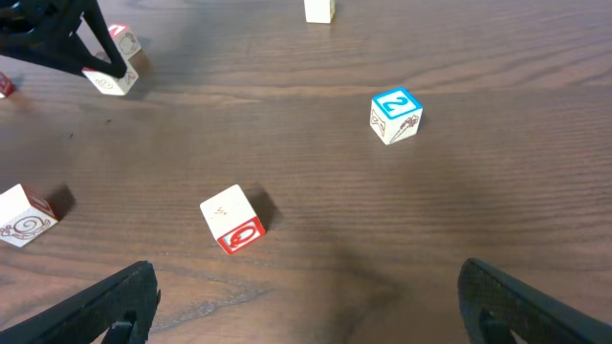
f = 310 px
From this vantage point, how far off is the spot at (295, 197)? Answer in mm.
240 mm

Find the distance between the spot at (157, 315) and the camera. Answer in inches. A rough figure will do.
8 in

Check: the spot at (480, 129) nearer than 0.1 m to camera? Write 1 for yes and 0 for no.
0

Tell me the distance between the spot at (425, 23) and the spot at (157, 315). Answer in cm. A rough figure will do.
39 cm

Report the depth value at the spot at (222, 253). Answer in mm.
220 mm

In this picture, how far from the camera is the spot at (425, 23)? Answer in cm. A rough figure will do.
36 cm

